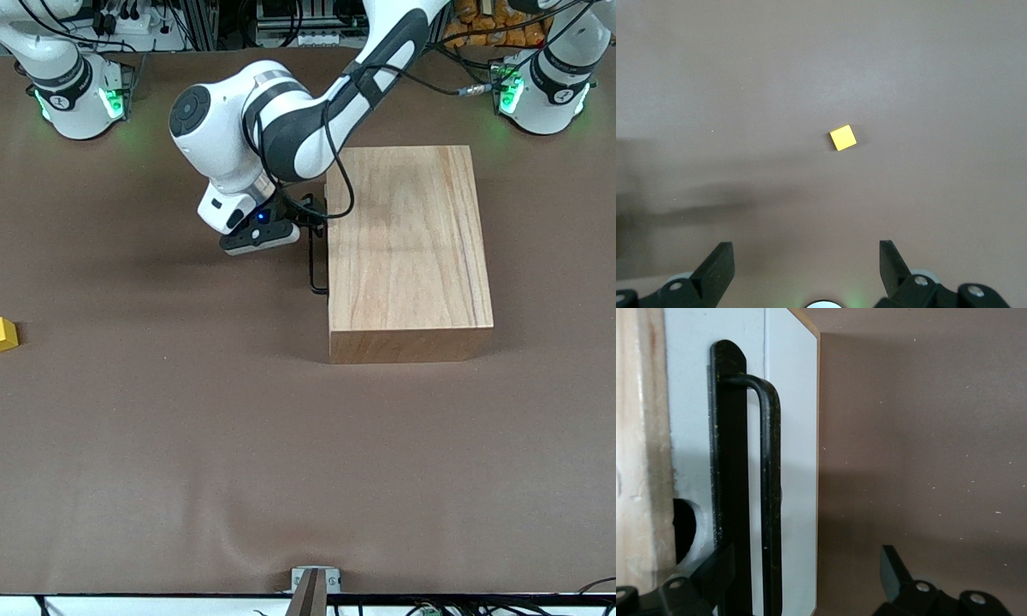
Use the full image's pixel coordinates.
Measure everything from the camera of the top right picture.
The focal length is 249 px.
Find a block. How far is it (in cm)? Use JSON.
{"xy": [843, 137], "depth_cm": 61.6}
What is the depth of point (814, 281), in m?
0.719
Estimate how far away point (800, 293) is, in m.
0.725
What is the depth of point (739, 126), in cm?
64.7
